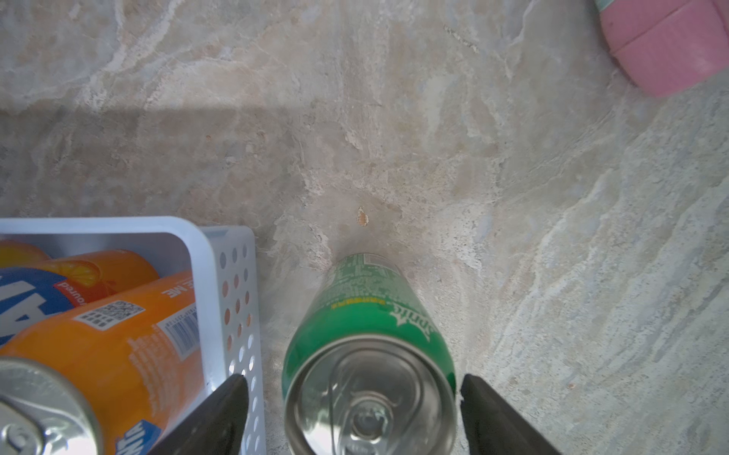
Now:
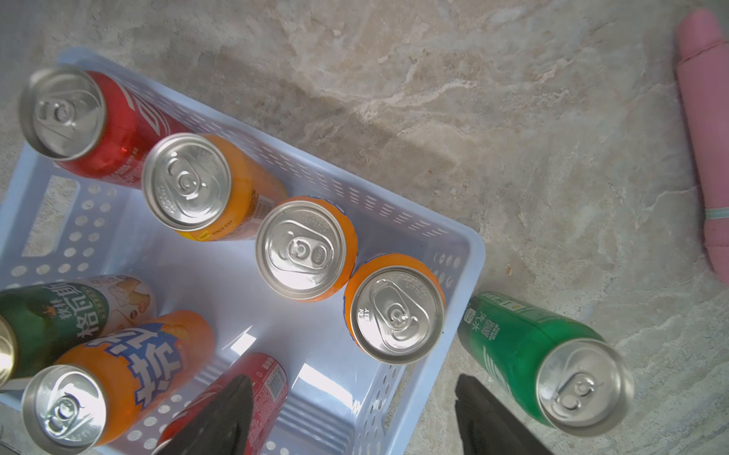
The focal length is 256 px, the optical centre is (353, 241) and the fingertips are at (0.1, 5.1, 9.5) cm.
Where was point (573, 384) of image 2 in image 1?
[356, 420]
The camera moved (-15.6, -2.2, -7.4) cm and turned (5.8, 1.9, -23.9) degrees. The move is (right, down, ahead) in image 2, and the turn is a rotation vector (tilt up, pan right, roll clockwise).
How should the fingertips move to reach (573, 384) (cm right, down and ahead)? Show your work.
Match in image 1: (356, 420)
Lens distortion: small
Without the rotation = (356, 420) rotated by (-5.8, -1.9, 23.9) degrees = (263, 444)
Disparity in x = 263 - 573 = -310 px
Pixels from centre = 263 - 353 = -90 px
Depth = (focal length · move right - pixels from centre · move ahead) / disparity = (256 · (-15.6) - (-90) · (-7.4)) / (-310) = (-3993.6 - 666) / (-310) = -4659.6 / (-310) = 15.0 cm
Right of the camera ≈ 13.0 cm
Down from the camera ≈ 7.8 cm
From the fingertips = (right, down, depth) - fingertips = (13.0, 7.8, 15.0) - (0.1, 5.1, 9.5) = (12.9, 2.7, 5.5) cm
Between the fingers? no
